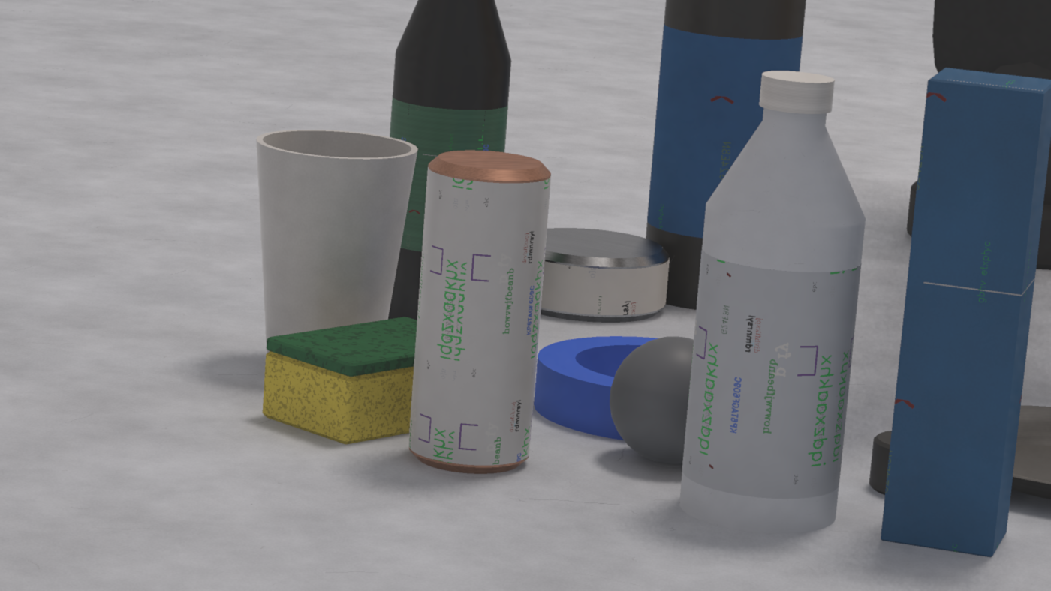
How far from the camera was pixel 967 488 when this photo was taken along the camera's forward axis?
1318 millimetres

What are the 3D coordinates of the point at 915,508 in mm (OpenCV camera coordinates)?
(161, 88, 1326)

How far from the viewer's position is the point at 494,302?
136.7cm

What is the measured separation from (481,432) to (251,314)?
0.304 meters

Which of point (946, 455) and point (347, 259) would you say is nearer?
point (946, 455)

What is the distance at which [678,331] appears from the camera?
5.547 feet

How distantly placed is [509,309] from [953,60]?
65.5 centimetres

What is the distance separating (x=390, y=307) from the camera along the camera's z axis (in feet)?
5.448

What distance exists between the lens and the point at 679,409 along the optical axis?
1.396 meters

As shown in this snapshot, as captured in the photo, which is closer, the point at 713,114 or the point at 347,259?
the point at 347,259

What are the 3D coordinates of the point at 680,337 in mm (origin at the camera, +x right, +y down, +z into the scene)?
(69, 19, 1419)

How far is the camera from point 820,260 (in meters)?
1.310

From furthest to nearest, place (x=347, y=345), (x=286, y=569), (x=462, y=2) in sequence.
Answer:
(x=462, y=2) > (x=347, y=345) > (x=286, y=569)

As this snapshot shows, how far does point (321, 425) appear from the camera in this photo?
142.5 cm

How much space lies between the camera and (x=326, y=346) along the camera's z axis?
1436 mm

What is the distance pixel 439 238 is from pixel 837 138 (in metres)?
1.029

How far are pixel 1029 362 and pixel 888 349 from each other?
74mm
